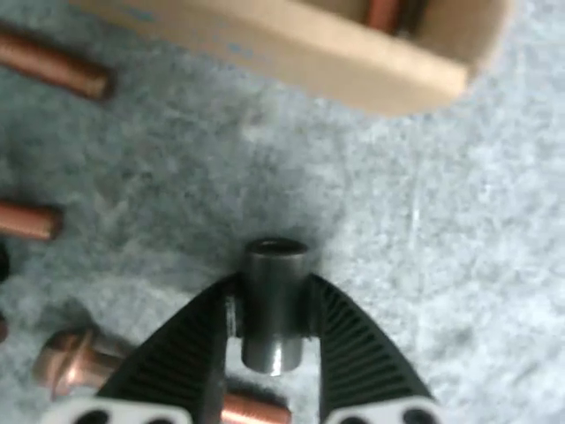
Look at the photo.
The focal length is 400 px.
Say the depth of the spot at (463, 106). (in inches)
4.6
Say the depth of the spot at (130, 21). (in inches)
4.0
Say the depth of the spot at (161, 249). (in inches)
4.8
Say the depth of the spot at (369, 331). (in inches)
3.8
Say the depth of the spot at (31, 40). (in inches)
4.1
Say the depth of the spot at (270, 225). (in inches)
4.8
